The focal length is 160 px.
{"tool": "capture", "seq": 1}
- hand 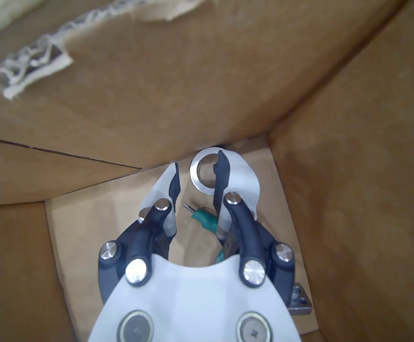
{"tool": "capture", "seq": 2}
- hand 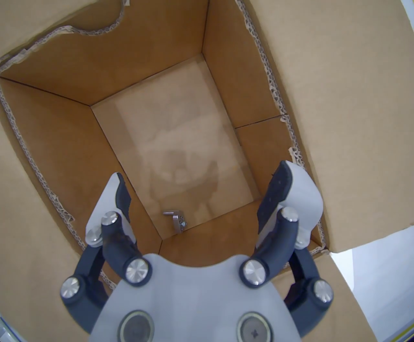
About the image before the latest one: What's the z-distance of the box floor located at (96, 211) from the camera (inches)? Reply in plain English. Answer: Around 7.4 inches.
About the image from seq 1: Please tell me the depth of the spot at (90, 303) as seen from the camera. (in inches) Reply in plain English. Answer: Looks like 6.8 inches.
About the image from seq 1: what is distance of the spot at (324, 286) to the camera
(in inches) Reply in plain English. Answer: The depth is 4.9 inches.
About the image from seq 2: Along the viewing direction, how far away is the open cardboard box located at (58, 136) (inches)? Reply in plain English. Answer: About 6.8 inches from the camera.
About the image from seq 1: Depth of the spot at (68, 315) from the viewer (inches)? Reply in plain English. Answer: Somewhere near 6.9 inches.
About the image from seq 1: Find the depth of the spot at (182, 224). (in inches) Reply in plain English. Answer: About 6.8 inches from the camera.
